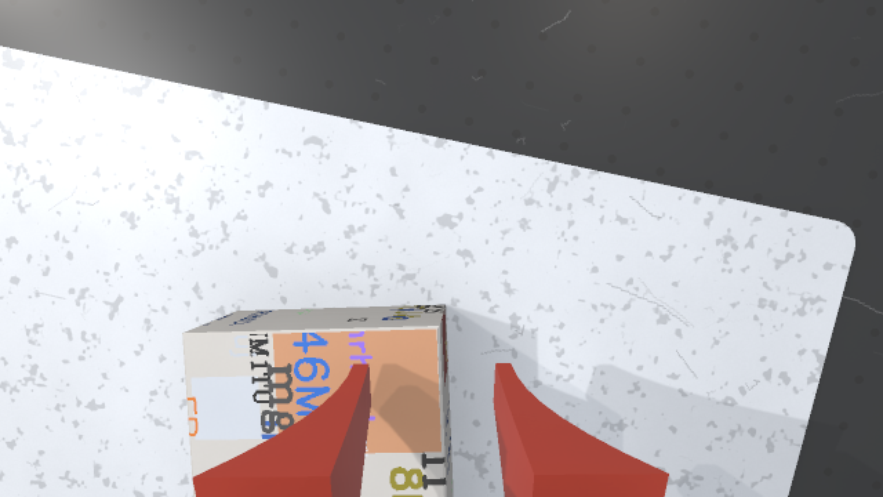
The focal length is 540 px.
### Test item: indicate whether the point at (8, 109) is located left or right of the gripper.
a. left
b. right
a

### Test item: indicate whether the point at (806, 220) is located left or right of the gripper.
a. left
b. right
b

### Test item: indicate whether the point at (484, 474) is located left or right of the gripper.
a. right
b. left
a

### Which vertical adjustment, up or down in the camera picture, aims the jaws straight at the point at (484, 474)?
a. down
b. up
a

